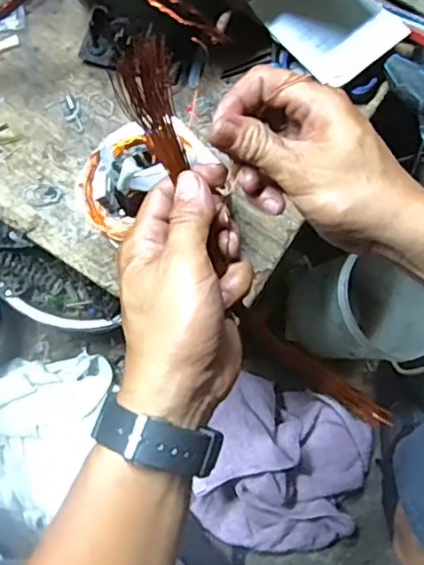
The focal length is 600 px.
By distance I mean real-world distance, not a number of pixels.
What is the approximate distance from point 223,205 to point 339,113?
0.287ft

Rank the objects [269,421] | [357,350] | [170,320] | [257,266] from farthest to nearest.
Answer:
1. [269,421]
2. [357,350]
3. [257,266]
4. [170,320]

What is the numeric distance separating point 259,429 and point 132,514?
0.439 metres

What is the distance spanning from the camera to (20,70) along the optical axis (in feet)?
1.925

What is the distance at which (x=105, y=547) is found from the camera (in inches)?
12.21

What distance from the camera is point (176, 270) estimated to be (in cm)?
31.7

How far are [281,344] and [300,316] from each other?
63mm

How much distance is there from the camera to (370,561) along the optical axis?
2.627ft

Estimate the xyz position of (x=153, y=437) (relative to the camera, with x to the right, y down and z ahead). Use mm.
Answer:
(-28, 75, 313)

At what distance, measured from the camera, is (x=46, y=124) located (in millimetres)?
574

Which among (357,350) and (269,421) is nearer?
(357,350)

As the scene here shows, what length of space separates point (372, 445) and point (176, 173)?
0.578 m

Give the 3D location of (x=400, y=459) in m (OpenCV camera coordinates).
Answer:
(0.219, 0.201, 0.715)

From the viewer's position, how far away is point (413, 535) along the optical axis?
0.717 meters

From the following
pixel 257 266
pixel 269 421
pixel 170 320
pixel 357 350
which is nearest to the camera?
pixel 170 320

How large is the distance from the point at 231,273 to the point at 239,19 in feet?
1.084

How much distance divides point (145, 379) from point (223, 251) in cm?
9.0

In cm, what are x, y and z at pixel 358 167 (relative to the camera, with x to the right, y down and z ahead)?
(8.1, -6.4, 32.0)

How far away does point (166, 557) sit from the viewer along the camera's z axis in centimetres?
33.0

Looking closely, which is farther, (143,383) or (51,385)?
(51,385)

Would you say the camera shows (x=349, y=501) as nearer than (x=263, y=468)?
No

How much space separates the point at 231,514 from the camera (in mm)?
784

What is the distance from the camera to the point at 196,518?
2.572 ft
